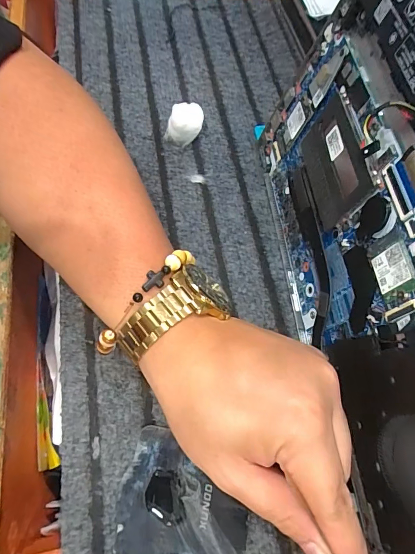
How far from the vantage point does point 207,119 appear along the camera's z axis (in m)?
0.37

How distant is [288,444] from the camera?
6.33 inches

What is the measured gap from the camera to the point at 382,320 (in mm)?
192

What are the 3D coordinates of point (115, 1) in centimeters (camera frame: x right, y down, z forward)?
(-11.2, -33.7, 44.0)

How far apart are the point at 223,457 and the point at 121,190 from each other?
0.552 feet

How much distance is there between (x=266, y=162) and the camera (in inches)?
13.04

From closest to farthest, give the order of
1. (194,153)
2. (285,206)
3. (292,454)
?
(292,454), (285,206), (194,153)

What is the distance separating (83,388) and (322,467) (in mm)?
160

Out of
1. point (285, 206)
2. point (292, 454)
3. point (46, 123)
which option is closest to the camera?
point (292, 454)

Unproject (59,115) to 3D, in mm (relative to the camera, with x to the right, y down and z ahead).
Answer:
(-97, -106, 237)

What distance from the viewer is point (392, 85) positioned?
0.19 m

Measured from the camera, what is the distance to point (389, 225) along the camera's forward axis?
0.622 ft

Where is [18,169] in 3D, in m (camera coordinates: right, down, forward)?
(-0.121, -0.068, 0.229)

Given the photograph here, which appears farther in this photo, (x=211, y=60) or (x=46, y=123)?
(x=211, y=60)

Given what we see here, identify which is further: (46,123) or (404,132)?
(46,123)

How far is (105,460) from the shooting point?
0.740 feet

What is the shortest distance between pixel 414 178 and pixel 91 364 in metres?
0.23

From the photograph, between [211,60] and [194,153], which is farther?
[211,60]

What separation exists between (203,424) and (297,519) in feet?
0.22

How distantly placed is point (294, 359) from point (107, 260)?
0.12m

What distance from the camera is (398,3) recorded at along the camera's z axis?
18.8 centimetres

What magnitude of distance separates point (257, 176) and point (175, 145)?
0.08 meters

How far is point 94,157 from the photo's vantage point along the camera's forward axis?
0.24m
